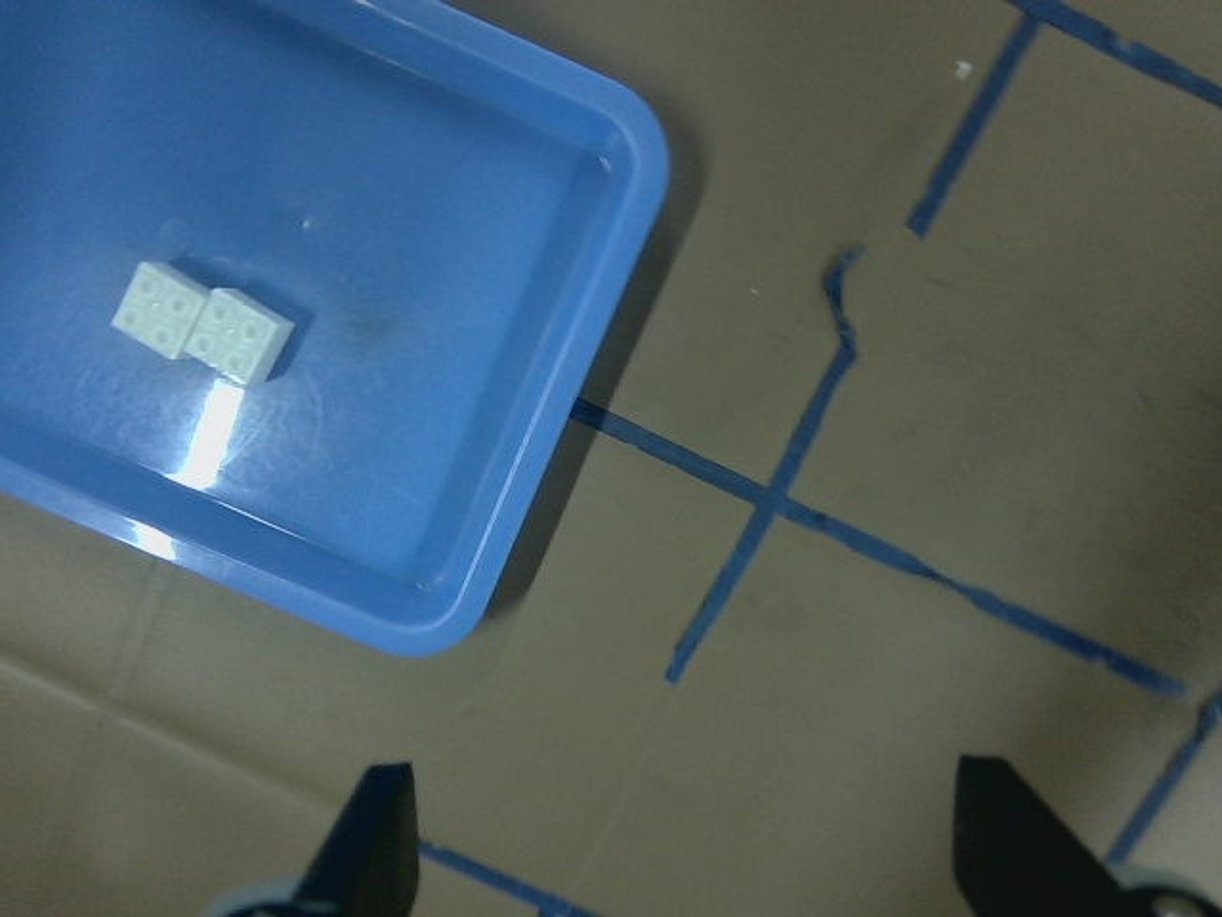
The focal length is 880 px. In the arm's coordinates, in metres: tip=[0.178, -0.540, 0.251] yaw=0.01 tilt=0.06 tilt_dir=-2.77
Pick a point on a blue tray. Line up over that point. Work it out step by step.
Blue tray: pixel (430, 190)
Where the gripper would land: (674, 520)
Error right in the image ≈ -0.106 m
Error up in the image ≈ 0.151 m
Image right, in the arm's axes = (cos(yaw), sin(yaw)) = (cos(0.01), sin(0.01)) = (1.000, 0.010)
Image up, in the arm's axes = (-sin(yaw), cos(yaw)) = (-0.010, 1.000)
Move = error right * image right + error up * image up = -0.106 * (1.000, 0.010) + 0.151 * (-0.010, 1.000) = (-0.108, 0.150) m
Goal = tip + move = (0.178, -0.540) + (-0.108, 0.150) = (0.070, -0.390) m
Distance to move = sqrt((-0.108)^2 + 0.150^2) = 0.185 m
Lined up before the move (within 0.02 m)? 0.185 >= 0.02, so no
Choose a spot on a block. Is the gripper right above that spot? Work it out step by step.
Block: pixel (163, 300)
Where the gripper would land: (674, 520)
Error right in the image ≈ -0.223 m
Error up in the image ≈ 0.103 m
Image right, in the arm's axes = (cos(yaw), sin(yaw)) = (cos(0.01), sin(0.01)) = (1.000, 0.010)
Image up, in the arm's axes = (-sin(yaw), cos(yaw)) = (-0.010, 1.000)
Move = error right * image right + error up * image up = -0.223 * (1.000, 0.010) + 0.103 * (-0.010, 1.000) = (-0.224, 0.101) m
Goal = tip + move = (0.178, -0.540) + (-0.224, 0.101) = (-0.046, -0.439) m
Distance to move = sqrt((-0.224)^2 + 0.101^2) = 0.246 m
Lined up (within 0.02 m)? 0.246 >= 0.02, so no
